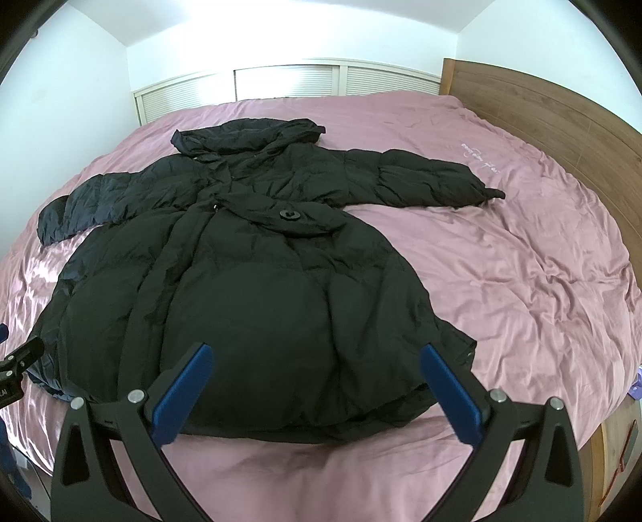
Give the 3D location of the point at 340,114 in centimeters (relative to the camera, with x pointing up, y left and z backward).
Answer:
(69.8, -8.9, -94.5)

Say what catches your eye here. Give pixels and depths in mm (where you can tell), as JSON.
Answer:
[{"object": "wooden headboard", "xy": [542, 113]}, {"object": "pink bedspread", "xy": [522, 281], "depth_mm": 346}, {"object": "black button", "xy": [290, 214], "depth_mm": 356}, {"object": "long black puffer coat", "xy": [249, 289], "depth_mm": 239}]

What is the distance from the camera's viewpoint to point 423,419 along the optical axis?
0.20 m

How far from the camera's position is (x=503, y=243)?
1.322ft

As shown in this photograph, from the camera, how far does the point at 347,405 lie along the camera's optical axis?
0.18 meters

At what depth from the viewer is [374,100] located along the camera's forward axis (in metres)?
1.05

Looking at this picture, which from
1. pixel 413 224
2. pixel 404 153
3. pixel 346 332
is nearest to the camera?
pixel 346 332

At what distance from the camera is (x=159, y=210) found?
33.7 cm

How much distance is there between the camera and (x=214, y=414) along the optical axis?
6.48 inches

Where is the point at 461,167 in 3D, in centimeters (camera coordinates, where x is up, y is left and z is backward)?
(24.1, -32.9, -47.1)

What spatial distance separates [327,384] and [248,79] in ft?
6.00

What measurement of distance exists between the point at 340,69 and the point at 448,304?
165.5cm

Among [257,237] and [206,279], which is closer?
[206,279]

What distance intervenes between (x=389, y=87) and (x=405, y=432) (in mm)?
1845

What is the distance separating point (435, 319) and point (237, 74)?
1.83m

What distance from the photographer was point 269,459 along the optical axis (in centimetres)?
17.7

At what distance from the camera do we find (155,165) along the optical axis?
507 mm

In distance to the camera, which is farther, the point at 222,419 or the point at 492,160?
the point at 492,160
